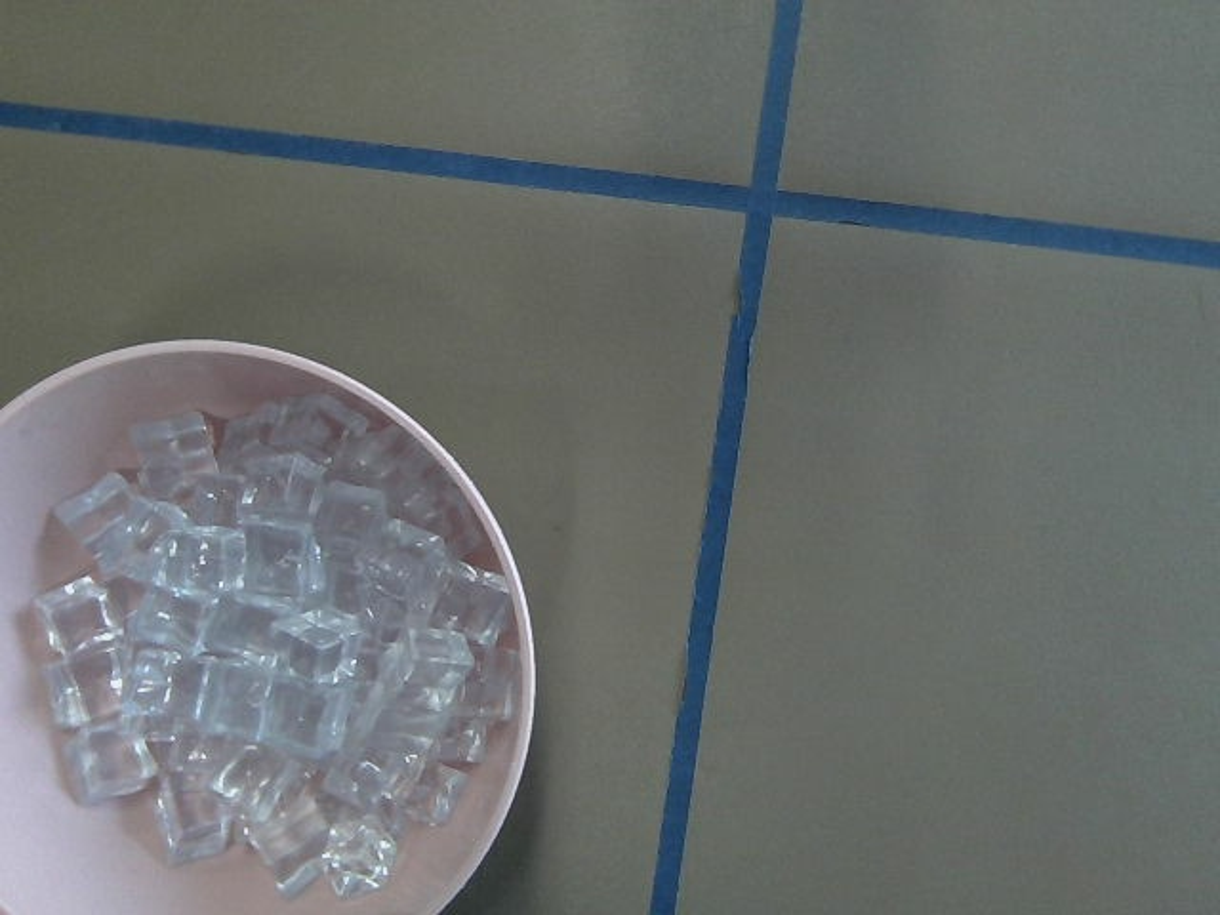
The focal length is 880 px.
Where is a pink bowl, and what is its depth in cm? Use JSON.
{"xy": [69, 856], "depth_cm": 30.5}
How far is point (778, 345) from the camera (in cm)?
34.9
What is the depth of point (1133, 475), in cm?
34.3
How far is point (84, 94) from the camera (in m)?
0.361
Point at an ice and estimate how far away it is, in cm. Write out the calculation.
Position in the image: (107, 761)
Endpoints: (99, 727), (118, 795)
Span in the image = sqrt((118 - 99)**2 + (795 - 727)**2) = 71 px
Actual span ~ 2.5 cm
Distance = focal length * actual span / span in the image = 880 * 2.5 / 71 = 31.0 cm
